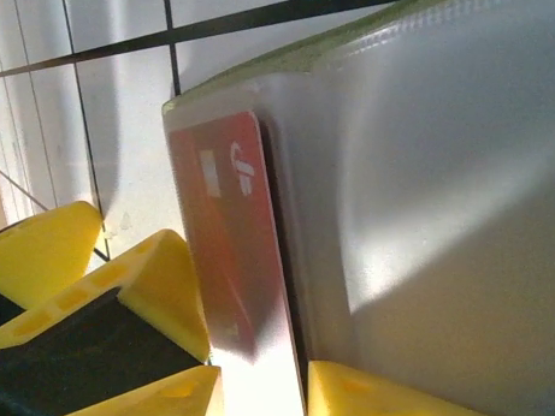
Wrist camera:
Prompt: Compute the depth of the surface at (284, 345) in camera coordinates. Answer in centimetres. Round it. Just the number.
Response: 10

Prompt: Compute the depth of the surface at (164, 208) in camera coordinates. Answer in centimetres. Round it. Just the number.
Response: 17

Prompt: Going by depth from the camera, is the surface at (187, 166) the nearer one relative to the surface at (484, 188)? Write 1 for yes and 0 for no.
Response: 0

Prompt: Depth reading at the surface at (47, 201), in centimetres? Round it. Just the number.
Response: 33

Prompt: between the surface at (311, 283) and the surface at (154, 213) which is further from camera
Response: surface at (154, 213)

